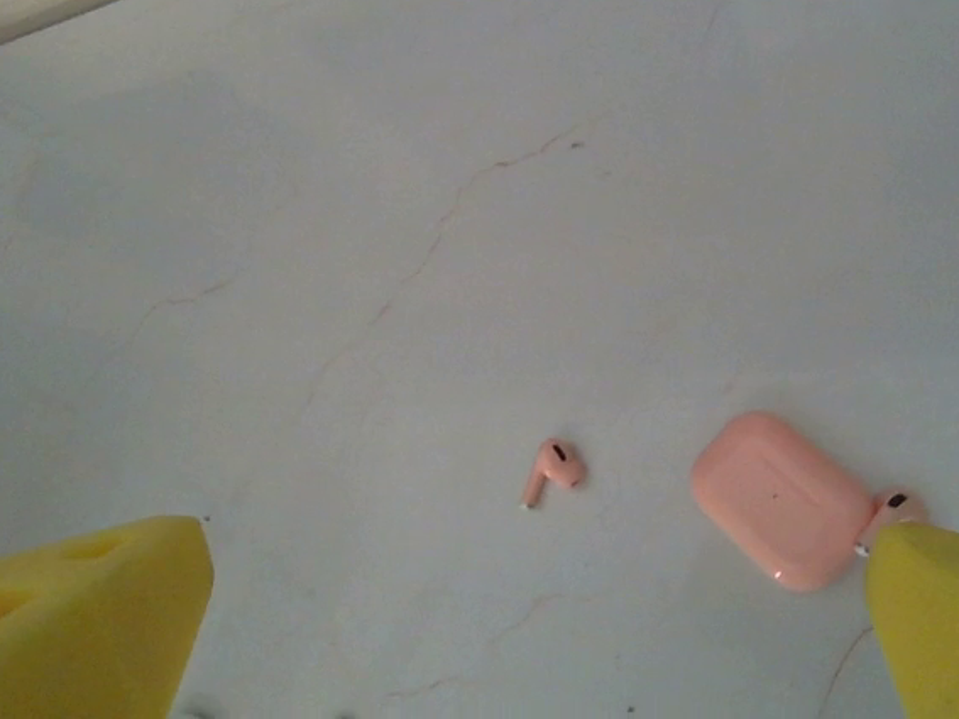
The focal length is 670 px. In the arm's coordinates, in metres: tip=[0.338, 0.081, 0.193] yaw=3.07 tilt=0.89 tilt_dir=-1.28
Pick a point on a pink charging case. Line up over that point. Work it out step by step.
Pink charging case: pixel (782, 499)
Where the gripper would land: (726, 551)
Error right in the picture ≈ 0.023 m
Error up in the picture ≈ 0.017 m
Picture right, in the arm's axes = (cos(yaw), sin(yaw)) = (cos(3.07), sin(3.07)) = (-0.997, 0.072)
Picture up, in the arm's axes = (-sin(yaw), cos(yaw)) = (-0.072, -0.997)
Move = error right × picture right + error up × picture up = 0.023 × (-0.997, 0.072) + 0.017 × (-0.072, -0.997) = (-0.024, -0.015) m
Goal = tip + move = (0.338, 0.081) + (-0.024, -0.015) = (0.314, 0.066) m
Distance to move = √((-0.024)² + (-0.015)²) = 0.028 m
Lined up before moving (within 0.02 m)? 0.028 ≥ 0.02, so no
